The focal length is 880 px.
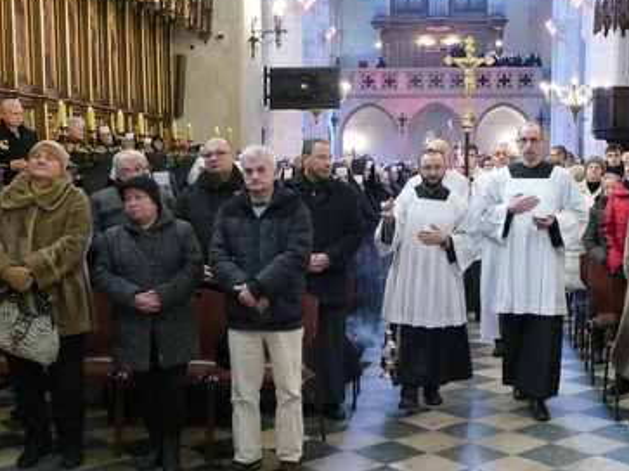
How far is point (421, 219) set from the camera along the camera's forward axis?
19.6 feet

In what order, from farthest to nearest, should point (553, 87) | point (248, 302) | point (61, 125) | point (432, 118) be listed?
point (432, 118)
point (553, 87)
point (61, 125)
point (248, 302)

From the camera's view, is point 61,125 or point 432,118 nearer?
point 61,125

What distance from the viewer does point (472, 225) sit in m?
6.00

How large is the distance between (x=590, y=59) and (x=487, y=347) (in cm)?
1722

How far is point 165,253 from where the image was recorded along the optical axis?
188 inches

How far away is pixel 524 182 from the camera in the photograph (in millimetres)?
6004

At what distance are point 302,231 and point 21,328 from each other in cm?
152

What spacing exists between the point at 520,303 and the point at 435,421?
0.96m

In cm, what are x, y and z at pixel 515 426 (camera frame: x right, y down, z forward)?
(128, 122, 546)

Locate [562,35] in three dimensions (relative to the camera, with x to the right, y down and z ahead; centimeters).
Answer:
(816, -659, 2829)

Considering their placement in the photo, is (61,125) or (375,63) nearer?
(61,125)

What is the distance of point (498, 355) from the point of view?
7.52 meters

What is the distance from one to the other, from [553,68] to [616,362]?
24895 millimetres

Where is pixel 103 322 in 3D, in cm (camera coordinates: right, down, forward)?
(-127, 53, 546)

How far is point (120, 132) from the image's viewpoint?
11598 mm

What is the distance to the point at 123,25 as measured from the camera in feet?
44.2

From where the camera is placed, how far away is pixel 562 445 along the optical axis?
5065 millimetres

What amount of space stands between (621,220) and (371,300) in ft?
11.2

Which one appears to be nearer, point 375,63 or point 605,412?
point 605,412

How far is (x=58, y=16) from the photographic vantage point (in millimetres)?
11601

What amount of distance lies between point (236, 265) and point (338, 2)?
104 ft

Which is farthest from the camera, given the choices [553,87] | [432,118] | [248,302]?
[432,118]
